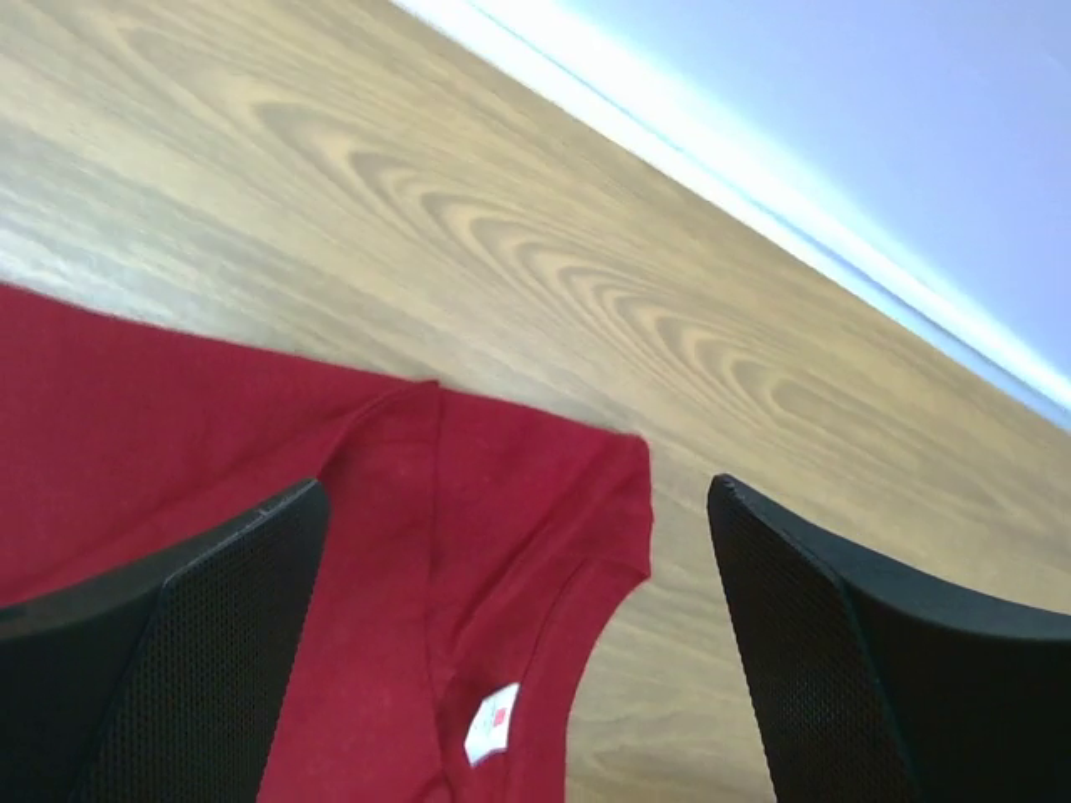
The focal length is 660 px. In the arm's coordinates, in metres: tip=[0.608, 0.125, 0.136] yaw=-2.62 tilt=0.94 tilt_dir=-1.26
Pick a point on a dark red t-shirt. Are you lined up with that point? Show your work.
Dark red t-shirt: at (489, 536)
Where the gripper would land if lowered vertically: (449, 468)
Offset right in the image ≈ 0.016 m
Offset up in the image ≈ -0.026 m
Image right, in the arm's axes = (cos(yaw), sin(yaw)) = (cos(-2.62), sin(-2.62)) = (-0.867, -0.498)
Image up, in the arm's axes = (-sin(yaw), cos(yaw)) = (0.498, -0.867)
Move = offset right * image right + offset up * image up = 0.016 * (-0.867, -0.498) + (-0.026) * (0.498, -0.867) = (-0.027, 0.015) m
Target = tip + move = (0.608, 0.125) + (-0.027, 0.015) = (0.581, 0.140) m
Length of the move = sqrt((-0.027)^2 + 0.015^2) = 0.031 m
Lined up (within 0.02 m)? 0.031 >= 0.02, so no
